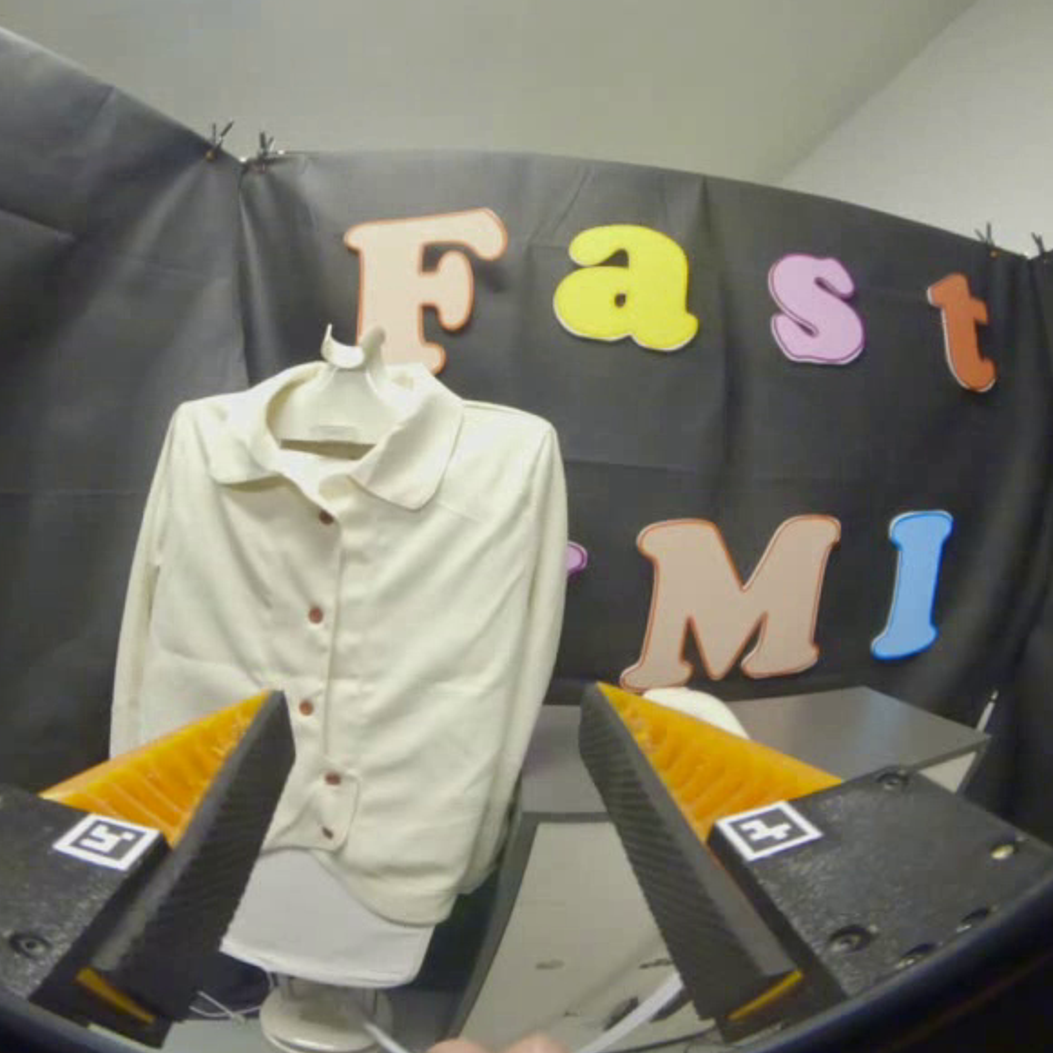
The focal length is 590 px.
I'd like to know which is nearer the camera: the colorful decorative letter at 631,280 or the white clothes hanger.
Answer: the white clothes hanger
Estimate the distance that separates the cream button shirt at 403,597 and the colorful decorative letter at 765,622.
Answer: 62.8 centimeters
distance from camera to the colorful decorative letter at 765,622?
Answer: 78.9 centimeters
